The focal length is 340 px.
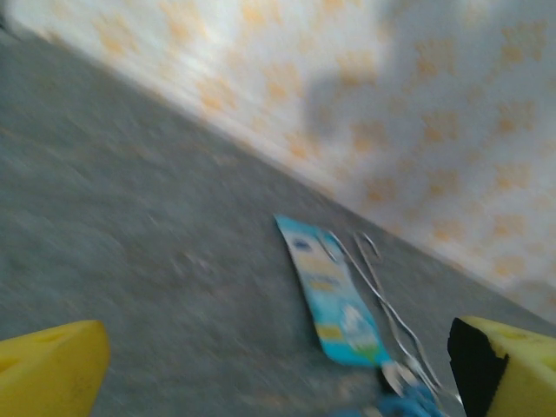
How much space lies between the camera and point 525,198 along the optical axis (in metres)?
0.517

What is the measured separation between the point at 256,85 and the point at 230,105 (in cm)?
4.7

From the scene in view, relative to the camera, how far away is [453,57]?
0.412 meters

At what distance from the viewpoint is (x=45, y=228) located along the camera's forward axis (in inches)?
10.08

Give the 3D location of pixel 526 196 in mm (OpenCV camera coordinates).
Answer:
(385, -19, 514)

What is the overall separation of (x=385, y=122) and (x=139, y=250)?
0.358 m

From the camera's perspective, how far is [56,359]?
0.246ft

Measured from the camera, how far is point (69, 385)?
0.079 meters

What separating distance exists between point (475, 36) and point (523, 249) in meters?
0.375

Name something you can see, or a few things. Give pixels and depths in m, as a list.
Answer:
- packet (334,295): 0.339 m
- key (396,379): 0.319 m

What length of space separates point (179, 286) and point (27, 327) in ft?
0.343

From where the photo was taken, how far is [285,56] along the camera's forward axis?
43.1cm

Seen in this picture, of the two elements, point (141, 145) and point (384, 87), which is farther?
point (384, 87)

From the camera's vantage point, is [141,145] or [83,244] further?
[141,145]

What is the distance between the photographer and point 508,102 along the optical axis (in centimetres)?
43.7

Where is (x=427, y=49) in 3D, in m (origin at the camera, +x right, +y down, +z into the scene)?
(0.186, -0.193, 0.410)

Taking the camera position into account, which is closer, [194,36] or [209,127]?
[194,36]

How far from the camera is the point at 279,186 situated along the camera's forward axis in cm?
46.3
